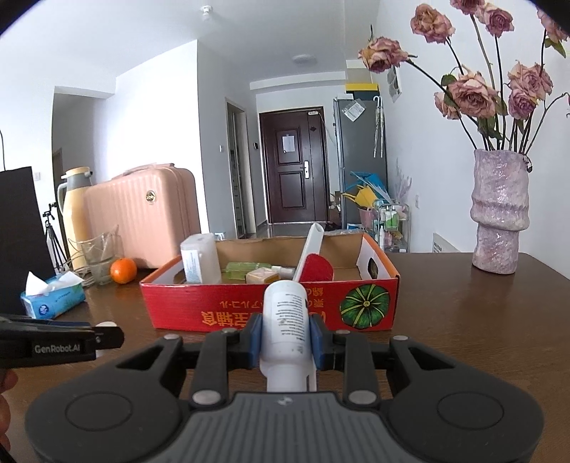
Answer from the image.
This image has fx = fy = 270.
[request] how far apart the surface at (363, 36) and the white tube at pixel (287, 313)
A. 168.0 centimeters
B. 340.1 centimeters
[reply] B
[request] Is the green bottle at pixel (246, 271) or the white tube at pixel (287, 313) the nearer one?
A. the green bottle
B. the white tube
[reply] B
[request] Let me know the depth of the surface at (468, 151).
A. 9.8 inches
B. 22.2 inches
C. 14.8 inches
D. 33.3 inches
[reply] D
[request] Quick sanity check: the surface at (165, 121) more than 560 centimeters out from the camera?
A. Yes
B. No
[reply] B
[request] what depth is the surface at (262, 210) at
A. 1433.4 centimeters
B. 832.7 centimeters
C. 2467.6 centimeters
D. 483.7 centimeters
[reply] D
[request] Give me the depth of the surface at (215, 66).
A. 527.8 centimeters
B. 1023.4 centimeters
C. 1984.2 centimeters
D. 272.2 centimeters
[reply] D
